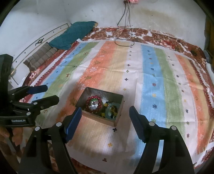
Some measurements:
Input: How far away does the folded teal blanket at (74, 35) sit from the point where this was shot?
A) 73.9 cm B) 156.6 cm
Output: A
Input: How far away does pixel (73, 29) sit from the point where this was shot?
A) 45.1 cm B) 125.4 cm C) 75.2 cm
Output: C
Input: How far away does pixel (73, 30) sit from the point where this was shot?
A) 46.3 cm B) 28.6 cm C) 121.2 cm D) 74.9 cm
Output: D
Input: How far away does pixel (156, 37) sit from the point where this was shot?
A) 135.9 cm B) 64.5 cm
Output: B
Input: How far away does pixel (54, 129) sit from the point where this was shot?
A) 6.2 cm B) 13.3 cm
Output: A
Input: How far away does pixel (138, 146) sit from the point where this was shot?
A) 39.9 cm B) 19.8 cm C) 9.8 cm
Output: B
